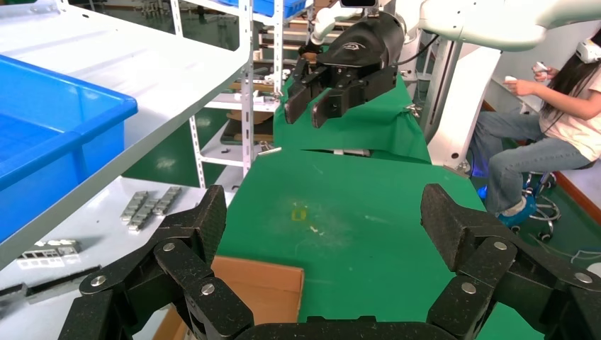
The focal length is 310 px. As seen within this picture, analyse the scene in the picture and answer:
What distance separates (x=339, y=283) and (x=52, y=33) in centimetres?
71.8

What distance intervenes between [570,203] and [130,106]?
9.841 ft

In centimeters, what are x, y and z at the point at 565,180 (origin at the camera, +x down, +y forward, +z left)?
(5.7, 244.4, -211.8)

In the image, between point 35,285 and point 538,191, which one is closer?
point 35,285

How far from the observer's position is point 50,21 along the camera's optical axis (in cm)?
64.2

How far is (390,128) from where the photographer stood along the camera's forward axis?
54.47 inches

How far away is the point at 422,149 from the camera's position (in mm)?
1325

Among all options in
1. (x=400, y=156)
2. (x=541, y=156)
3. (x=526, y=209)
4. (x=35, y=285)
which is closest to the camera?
(x=35, y=285)

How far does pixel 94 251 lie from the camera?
2.410 feet

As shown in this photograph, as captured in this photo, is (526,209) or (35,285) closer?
(35,285)

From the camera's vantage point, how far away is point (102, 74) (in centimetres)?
50.0

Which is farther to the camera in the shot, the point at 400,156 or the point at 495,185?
the point at 495,185

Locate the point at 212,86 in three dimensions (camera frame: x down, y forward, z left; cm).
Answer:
(-14.9, 52.6, 15.2)

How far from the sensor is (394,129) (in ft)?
4.539

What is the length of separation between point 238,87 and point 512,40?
1.394 m

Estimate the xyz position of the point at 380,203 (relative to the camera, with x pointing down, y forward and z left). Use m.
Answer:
(0.072, 0.744, -0.192)

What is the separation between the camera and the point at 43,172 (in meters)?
0.253

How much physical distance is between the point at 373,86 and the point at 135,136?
29.4 cm

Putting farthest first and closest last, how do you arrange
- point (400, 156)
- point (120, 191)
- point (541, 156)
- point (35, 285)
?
point (541, 156) > point (400, 156) > point (120, 191) > point (35, 285)

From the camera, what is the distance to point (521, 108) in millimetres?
2918

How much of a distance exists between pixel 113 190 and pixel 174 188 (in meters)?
0.187

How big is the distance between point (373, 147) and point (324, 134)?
23.6 centimetres

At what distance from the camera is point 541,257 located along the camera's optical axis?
0.099 meters
